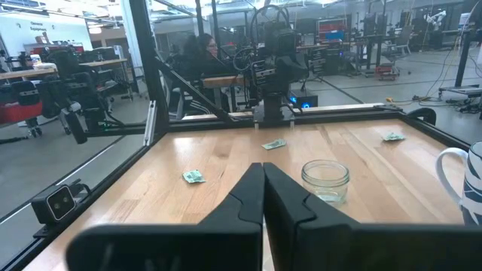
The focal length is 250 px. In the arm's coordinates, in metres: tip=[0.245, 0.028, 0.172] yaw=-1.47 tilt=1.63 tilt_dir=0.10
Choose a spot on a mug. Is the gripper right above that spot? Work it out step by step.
Mug: at (469, 202)
Where the gripper would land: below the picture
Error right in the picture: about 0.248 m
Error up in the picture: about 0.157 m
Picture right, in the arm's axes = (cos(yaw), sin(yaw)) = (cos(-1.47), sin(-1.47)) = (0.101, -0.995)
Picture up, in the arm's axes = (-sin(yaw), cos(yaw)) = (0.995, 0.101)
Move = error right * picture right + error up * picture up = 0.248 * (0.101, -0.995) + 0.157 * (0.995, 0.101) = (0.181, -0.231) m
New position = tip + move = (0.245, 0.028) + (0.181, -0.231) = (0.426, -0.203) m
Distance to move = sqrt(0.181^2 + (-0.231)^2) = 0.293 m
Lined up (within 0.02 m)? 0.293 >= 0.02, so no
